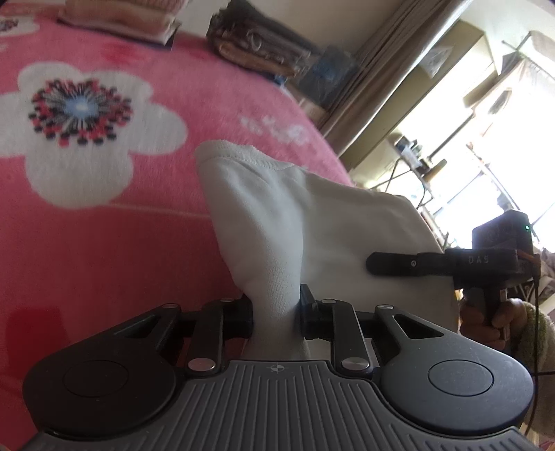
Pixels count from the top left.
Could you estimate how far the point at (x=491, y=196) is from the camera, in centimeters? I'd say 212.2 centimeters.
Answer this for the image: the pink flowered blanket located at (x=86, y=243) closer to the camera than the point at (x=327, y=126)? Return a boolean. True
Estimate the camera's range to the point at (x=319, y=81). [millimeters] I'd estimate 1353 millimeters.
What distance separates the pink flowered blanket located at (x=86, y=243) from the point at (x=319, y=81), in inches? 61.0 inches or so.
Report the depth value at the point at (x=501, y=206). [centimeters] Approximately 201.6 centimeters.
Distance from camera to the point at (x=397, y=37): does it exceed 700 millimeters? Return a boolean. True
